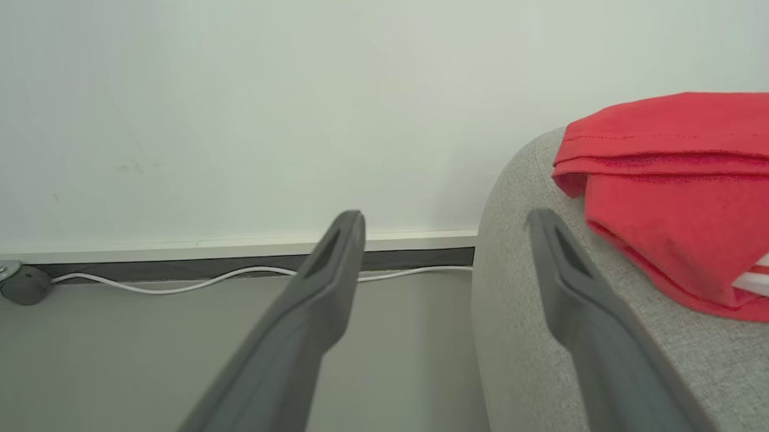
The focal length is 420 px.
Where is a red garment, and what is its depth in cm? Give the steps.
Position in the image: (720, 175)
Opposite edges: (761, 320), (765, 93)
Span in the image = sqrt((765 - 761)**2 + (320 - 93)**2) = 227 px
Real span ~ 9.2 cm
Distance from the camera = focal length * real span / span in the image = 420 * 9.2 / 227 = 17.0 cm
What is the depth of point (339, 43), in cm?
43.3
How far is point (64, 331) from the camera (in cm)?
51.9
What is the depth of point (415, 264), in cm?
59.7
